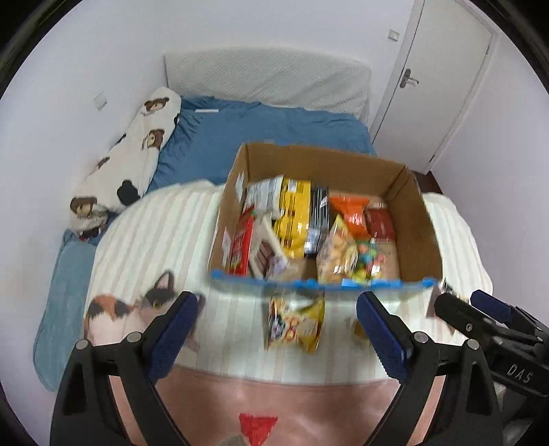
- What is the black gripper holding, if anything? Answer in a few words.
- Nothing visible.
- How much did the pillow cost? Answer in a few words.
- Can't tell from the photo.
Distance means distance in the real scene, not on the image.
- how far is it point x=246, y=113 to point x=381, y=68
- 108.1 centimeters
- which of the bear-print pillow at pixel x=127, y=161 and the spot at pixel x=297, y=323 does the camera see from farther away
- The bear-print pillow
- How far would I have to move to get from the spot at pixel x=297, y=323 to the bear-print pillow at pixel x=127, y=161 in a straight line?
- 102.1 centimeters
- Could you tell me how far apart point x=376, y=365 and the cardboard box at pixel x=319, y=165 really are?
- 37.5 centimeters
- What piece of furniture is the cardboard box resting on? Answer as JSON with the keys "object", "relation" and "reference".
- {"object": "cardboard box", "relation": "on", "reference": "bed"}
